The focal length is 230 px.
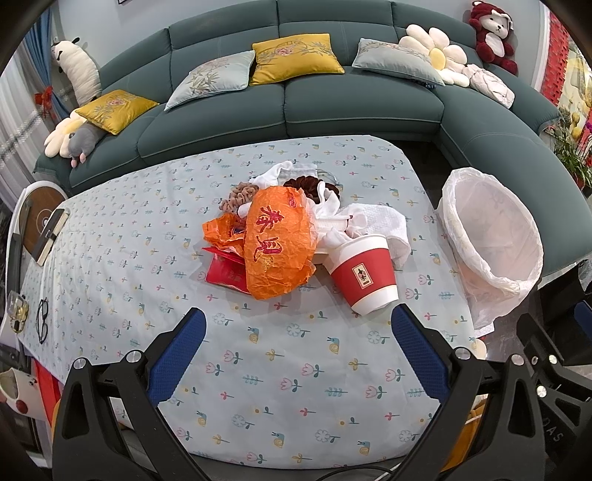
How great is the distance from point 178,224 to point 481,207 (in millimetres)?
622

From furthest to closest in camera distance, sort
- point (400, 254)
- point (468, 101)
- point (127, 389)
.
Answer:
point (468, 101) → point (400, 254) → point (127, 389)

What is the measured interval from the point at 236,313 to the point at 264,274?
0.257 feet

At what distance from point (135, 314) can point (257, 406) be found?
0.765ft

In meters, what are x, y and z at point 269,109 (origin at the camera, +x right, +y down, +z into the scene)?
(-0.105, -0.505, 0.772)

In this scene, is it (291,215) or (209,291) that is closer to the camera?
(291,215)

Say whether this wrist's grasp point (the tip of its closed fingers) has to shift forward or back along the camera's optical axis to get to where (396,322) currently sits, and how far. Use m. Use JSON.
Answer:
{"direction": "back", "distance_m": 0.027}

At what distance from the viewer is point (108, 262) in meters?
0.344

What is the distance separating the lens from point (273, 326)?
0.263 m

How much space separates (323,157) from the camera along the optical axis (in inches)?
16.98

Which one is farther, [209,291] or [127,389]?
[209,291]

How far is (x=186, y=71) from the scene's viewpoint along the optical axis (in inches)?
38.51

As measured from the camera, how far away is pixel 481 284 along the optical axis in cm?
24.1

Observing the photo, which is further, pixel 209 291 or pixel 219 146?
pixel 219 146

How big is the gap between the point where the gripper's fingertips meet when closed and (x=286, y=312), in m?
0.151

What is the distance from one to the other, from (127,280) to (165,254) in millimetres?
92

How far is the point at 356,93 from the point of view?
2.420 ft

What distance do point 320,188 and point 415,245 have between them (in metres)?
0.162

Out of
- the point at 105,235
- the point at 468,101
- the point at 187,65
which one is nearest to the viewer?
the point at 105,235

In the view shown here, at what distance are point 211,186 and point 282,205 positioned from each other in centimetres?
22.3

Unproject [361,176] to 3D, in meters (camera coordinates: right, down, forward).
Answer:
(0.117, -0.116, 0.390)

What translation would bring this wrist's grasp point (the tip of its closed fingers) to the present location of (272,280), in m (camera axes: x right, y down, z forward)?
(-0.026, 0.008, 0.114)

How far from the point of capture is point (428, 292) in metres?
0.261

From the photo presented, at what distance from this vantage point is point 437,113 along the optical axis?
2.370ft

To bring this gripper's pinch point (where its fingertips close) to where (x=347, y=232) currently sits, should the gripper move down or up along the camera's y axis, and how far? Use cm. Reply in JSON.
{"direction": "up", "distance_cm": 4.6}

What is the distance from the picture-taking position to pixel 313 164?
1.391 feet

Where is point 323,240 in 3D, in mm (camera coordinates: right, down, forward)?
(32, 0, 267)
